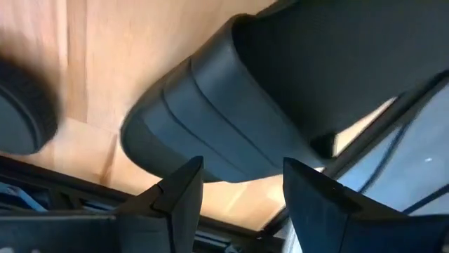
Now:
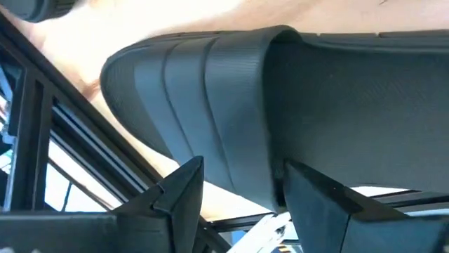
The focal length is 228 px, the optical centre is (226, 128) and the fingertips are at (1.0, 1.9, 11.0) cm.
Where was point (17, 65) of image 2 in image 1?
[43, 190]
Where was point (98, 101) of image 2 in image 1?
[115, 181]
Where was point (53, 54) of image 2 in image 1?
[65, 167]
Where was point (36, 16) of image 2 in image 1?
[38, 147]
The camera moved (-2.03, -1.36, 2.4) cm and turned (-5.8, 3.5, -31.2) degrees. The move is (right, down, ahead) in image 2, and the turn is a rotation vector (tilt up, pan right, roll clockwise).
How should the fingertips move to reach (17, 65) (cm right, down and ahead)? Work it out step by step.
In image 1: (43, 190)
Lens distortion: small
Without the rotation = (43, 190) rotated by (5.8, -3.5, 31.2) degrees = (19, 57)
Parallax in y = 57 − 65 = -8 px, too small to triangulate
Estimated depth ≈ 19.1 cm
Right of the camera ≈ -17.7 cm
Down from the camera ≈ -5.4 cm
Offset = (right, down, depth) − fingertips = (-17.7, -5.4, 19.1) − (1.0, 1.9, 11.0) = (-18.7, -7.3, 8.1) cm
Would the fingertips close on that exact spot? no
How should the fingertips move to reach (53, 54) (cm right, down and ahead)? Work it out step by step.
In image 1: (65, 167)
Lens distortion: small
Without the rotation = (65, 167) rotated by (5.8, -3.5, 31.2) degrees = (52, 49)
Parallax in y = 49 − 54 = -5 px, too small to triangulate
Estimated depth ≈ 20.1 cm
Right of the camera ≈ -15.5 cm
Down from the camera ≈ -6.6 cm
Offset = (right, down, depth) − fingertips = (-15.5, -6.6, 20.1) − (1.0, 1.9, 11.0) = (-16.5, -8.5, 9.1) cm
Would the fingertips close on that exact spot? no
